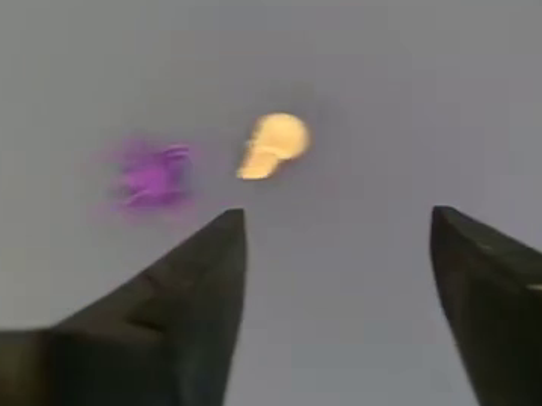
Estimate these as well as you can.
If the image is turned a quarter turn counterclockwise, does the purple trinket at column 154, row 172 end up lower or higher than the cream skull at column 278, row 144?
lower
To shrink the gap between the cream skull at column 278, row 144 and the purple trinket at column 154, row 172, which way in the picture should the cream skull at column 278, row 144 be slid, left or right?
left
